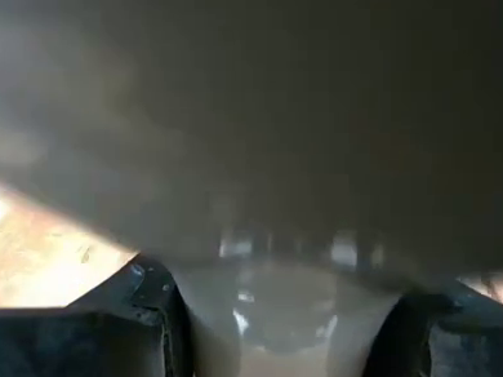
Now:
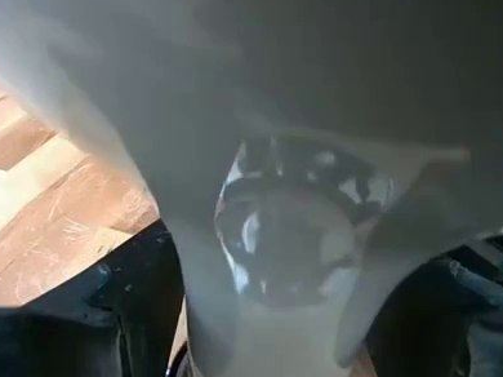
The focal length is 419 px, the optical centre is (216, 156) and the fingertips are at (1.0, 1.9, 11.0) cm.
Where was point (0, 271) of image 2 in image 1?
out of view
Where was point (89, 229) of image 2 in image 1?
[70, 229]
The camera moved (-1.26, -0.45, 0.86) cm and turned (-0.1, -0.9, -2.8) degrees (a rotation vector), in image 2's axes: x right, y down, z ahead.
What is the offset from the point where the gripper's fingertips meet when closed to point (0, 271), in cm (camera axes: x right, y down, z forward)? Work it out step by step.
In image 1: out of view, so can't triangulate
Depth by eye ~ 23.0 cm
Right of the camera ~ -12.0 cm
Down from the camera ~ 6.4 cm
Offset = (right, down, depth) - fingertips = (-12.0, 6.4, 23.0) - (1.0, 1.9, 11.0) = (-13.0, 4.5, 12.0) cm
Would closing now pinch that exact spot? no
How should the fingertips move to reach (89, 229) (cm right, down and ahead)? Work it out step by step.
In image 1: (70, 229)
Lens distortion: small
With the camera's turn undone = (70, 229) rotated by (0.1, 0.9, 2.8) degrees = (74, 221)
Shift in x = 74 - 89 = -15 px
Pixels from centre = 74 - 216 = -142 px
Depth = (focal length * move right - pixels from centre * move ahead) / shift = (419 * (-1.26) - (-142) * 0.86) / (-15) = (-527.94 - (-122.12)) / (-15) = -405.82 / (-15) = 27.1 cm
Right of the camera = (x - centre x) * depth / focal length = (89 - 216) * 27.1 / 419 = -8.2 cm
Down from the camera = (y - centre y) * depth / focal length = (229 - 156) * 27.1 / 419 = 4.7 cm
Offset = (right, down, depth) - fingertips = (-8.2, 4.7, 27.1) - (1.0, 1.9, 11.0) = (-9.2, 2.8, 16.1) cm
Would closing now pinch that exact spot? no
